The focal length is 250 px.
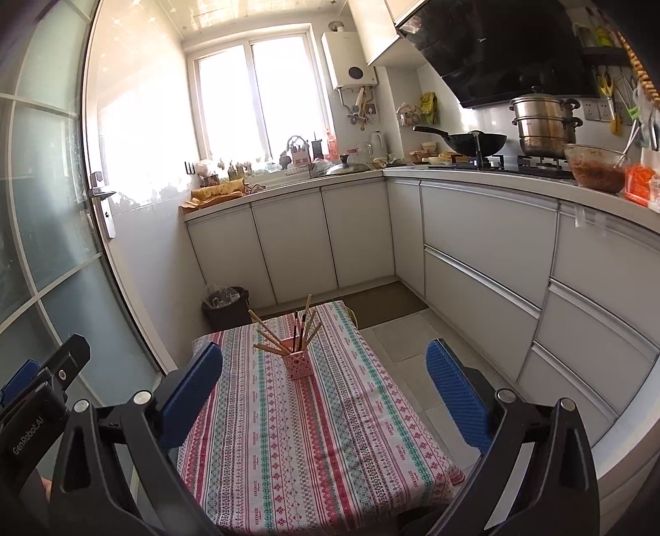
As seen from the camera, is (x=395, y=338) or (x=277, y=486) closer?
(x=277, y=486)

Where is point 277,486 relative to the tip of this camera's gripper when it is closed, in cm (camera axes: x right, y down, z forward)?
(-9.8, 40.0, 24.6)

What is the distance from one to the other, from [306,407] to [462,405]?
0.592 m

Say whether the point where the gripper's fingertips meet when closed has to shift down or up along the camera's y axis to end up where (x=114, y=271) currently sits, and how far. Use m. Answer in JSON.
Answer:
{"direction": "up", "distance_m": 0.041}

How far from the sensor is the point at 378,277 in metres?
1.670

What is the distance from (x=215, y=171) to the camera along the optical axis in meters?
1.721

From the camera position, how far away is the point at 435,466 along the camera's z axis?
0.355 meters

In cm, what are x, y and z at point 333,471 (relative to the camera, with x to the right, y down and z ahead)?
(1.8, 40.3, 39.9)

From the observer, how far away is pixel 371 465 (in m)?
0.397

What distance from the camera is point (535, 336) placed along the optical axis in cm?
56.9

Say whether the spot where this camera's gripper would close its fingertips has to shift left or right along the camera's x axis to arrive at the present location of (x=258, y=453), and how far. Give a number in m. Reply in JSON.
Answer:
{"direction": "left", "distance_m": 0.154}

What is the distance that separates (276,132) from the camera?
1.811 metres

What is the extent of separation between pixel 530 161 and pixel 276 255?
4.464ft

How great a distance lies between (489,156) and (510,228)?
55.8 cm

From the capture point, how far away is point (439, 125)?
144.4 cm

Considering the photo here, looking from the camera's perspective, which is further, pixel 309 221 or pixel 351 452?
pixel 309 221

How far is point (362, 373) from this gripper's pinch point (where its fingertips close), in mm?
587

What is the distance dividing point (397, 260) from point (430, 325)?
1.684 ft

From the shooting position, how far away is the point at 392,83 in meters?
1.406

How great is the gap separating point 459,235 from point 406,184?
445 millimetres

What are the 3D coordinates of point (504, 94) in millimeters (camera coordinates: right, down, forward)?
(879, -876, 770)

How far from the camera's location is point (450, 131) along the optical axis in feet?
4.495

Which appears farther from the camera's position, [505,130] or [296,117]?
[296,117]

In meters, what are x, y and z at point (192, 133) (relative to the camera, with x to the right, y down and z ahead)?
(-1.044, -1.098, 1.590)

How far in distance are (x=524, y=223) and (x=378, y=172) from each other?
979 mm

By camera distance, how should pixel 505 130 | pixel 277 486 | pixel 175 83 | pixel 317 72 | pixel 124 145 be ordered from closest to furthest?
pixel 277 486 → pixel 124 145 → pixel 505 130 → pixel 175 83 → pixel 317 72

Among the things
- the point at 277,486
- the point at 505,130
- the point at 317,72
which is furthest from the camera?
the point at 317,72
